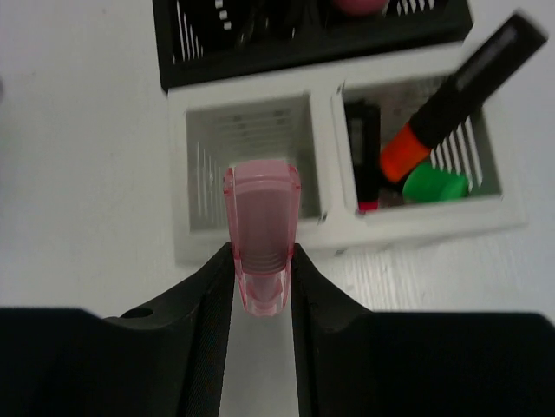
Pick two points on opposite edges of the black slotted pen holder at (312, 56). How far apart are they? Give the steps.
Real size ≈ 18.7 cm
Edge pixels: (157, 47), (471, 16)
Size in the image = √((471 − 157)² + (47 − 16)²) = 316 px
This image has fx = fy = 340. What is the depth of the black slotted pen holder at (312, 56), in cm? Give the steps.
Distance = focal length × real size ÷ size in the image = 340 × 18.7 ÷ 316 = 20.1 cm
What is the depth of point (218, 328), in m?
0.101
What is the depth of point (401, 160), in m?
0.213
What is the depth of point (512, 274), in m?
0.287
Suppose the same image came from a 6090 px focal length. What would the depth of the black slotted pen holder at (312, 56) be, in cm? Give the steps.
Distance = focal length × real size ÷ size in the image = 6090 × 18.7 ÷ 316 = 360.4 cm
